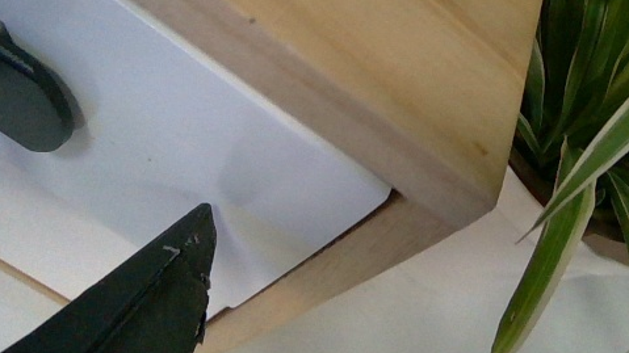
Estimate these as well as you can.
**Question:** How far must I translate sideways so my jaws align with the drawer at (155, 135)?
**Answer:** Left 0.05 metres

